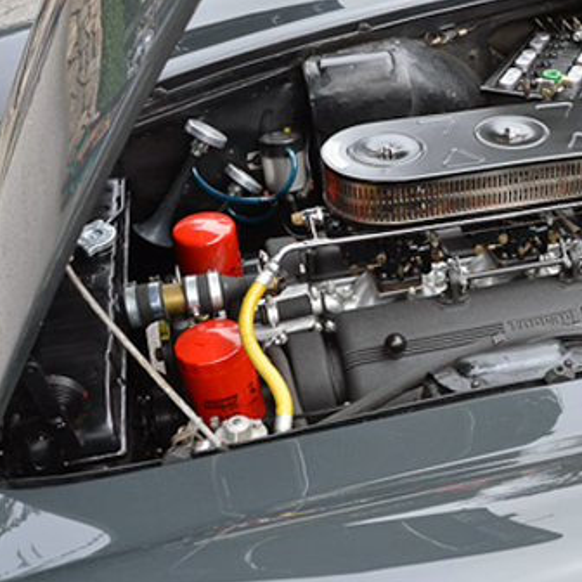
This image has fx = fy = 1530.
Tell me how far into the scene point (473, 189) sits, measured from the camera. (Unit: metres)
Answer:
2.02
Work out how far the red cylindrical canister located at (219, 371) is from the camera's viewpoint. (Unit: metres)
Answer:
1.84
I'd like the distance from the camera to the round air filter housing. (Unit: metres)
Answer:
2.03
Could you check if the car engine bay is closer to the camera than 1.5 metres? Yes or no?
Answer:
No
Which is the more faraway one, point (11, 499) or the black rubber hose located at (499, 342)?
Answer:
black rubber hose located at (499, 342)
